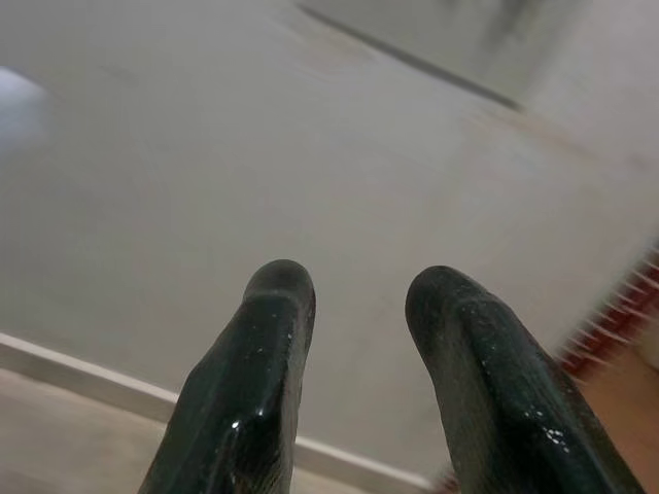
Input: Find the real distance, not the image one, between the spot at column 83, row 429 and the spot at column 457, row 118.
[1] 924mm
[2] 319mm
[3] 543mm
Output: 1
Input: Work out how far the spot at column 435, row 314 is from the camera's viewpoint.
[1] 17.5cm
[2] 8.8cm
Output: 2
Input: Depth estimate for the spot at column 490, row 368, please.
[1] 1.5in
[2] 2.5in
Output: 2
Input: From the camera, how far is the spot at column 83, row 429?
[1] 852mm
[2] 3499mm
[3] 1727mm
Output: 1
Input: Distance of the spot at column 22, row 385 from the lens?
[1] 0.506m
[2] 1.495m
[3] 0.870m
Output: 3
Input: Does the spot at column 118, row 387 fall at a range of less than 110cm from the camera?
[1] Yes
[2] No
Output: 1
